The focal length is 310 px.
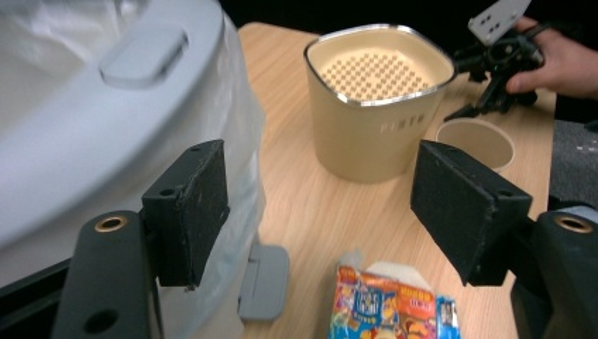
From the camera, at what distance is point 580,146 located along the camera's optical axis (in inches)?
48.64

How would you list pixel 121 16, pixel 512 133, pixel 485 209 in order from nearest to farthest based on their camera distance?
pixel 485 209, pixel 121 16, pixel 512 133

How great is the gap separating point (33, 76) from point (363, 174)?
0.32 m

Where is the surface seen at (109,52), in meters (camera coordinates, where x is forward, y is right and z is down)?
(0.111, -0.069, -0.042)

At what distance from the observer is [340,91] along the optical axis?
13.15 inches

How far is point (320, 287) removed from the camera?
298mm

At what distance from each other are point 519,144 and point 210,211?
1.509ft

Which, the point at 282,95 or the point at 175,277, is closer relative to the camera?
the point at 175,277

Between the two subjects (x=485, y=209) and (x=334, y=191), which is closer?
(x=485, y=209)

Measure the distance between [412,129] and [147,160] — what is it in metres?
0.28

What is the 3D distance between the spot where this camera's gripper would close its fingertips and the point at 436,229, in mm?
39

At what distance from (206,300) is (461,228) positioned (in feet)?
0.41

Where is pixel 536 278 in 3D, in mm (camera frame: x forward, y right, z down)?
(68, 53, 25)

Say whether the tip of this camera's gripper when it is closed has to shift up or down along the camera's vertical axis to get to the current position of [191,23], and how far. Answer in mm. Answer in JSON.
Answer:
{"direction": "up", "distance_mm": 69}

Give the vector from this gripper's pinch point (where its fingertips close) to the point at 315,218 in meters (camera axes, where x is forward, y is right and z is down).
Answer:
(0.238, 0.010, 0.050)

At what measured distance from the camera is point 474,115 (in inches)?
15.87

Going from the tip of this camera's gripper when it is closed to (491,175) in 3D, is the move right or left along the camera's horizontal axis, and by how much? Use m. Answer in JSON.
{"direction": "right", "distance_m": 0.042}

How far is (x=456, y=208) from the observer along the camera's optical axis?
86 mm

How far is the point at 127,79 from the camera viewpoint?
0.10 metres

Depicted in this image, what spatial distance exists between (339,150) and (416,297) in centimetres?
16.6

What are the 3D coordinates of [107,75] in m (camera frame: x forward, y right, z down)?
(0.101, -0.064, -0.031)

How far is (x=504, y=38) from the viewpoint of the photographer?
1.170ft

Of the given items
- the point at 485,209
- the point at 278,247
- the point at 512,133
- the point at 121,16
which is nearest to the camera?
the point at 485,209

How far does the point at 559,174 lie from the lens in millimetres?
1148

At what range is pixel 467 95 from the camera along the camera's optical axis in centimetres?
48.6

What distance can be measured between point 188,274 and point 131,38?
9.5 cm

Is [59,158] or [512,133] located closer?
[59,158]
